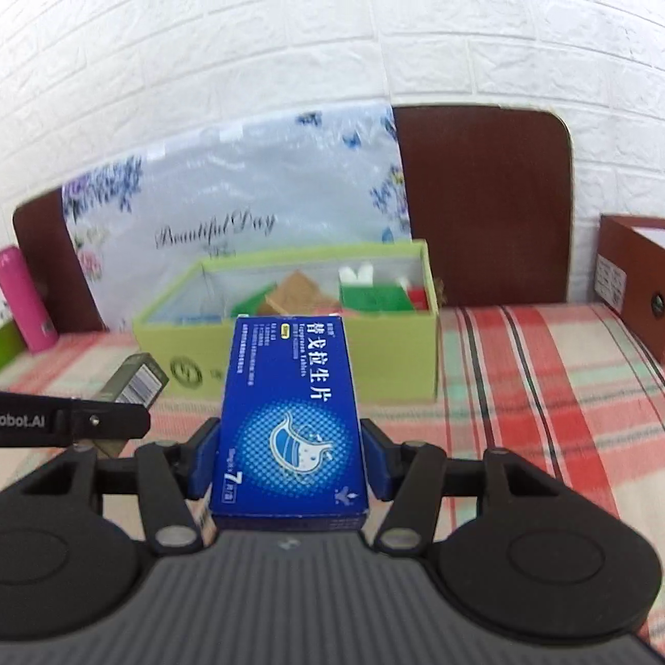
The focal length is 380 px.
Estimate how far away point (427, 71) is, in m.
0.332
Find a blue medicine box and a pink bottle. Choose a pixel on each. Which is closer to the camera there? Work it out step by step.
Blue medicine box: at (287, 461), depth ≈ 12.0 cm
Pink bottle: at (10, 268), depth ≈ 50.6 cm
Depths: 12.0 < 50.6
Answer: blue medicine box
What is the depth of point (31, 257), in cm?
56.2
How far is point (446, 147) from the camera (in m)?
0.353
